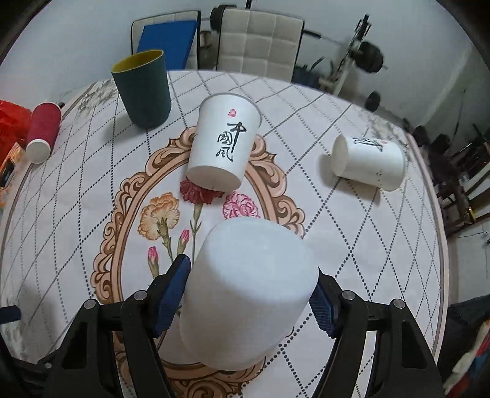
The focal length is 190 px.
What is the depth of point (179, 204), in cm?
18.9
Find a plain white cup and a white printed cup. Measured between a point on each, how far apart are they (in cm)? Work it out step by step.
Plain white cup: pixel (248, 288), depth ≈ 7.7 cm
White printed cup: pixel (223, 141), depth ≈ 16.6 cm
Offset across the image ≈ 9.8 cm
Depth offset = 16.6 − 7.7 = 8.9 cm
Distance = √(offset across the image² + depth offset²) = √(9.8² + 8.9²) = 13.2 cm
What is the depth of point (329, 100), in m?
0.305
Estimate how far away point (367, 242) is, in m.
0.189
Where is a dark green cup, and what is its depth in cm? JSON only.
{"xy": [142, 89], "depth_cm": 17.1}
